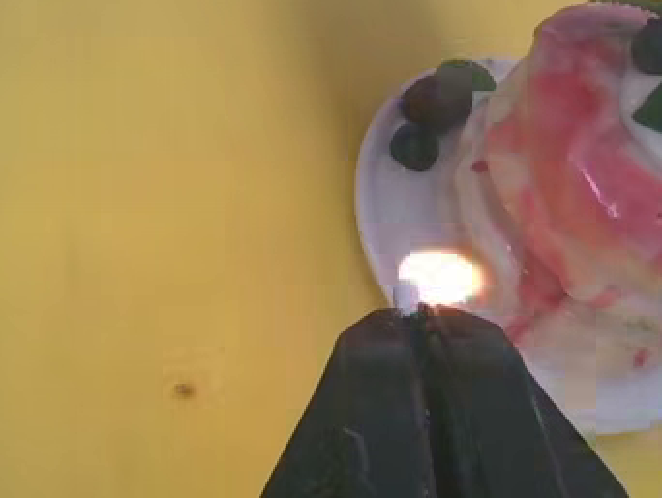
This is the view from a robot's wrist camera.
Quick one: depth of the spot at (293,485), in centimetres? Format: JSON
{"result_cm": 6.6}
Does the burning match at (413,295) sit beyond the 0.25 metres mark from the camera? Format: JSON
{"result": false}
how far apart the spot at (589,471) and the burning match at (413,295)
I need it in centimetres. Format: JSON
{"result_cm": 4.2}
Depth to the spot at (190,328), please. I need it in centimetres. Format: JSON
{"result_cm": 19.2}
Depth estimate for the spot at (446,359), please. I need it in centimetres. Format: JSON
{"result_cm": 7.9}
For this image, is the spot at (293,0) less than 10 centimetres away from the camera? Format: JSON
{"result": false}
